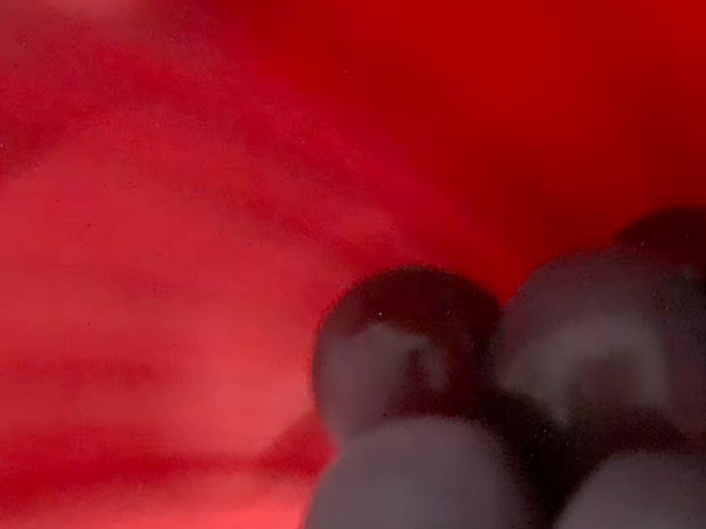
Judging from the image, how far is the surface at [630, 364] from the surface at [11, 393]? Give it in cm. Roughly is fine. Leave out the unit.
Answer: 8
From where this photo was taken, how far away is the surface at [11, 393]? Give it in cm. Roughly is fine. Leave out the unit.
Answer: 10
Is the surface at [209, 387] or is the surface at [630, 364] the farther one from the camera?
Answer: surface at [209, 387]
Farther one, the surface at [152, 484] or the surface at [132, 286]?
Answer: surface at [152, 484]
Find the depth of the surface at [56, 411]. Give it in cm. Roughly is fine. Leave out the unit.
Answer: 10
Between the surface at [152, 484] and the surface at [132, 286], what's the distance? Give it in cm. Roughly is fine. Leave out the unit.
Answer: 4
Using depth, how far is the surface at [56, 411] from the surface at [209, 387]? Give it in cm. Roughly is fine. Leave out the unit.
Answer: 2
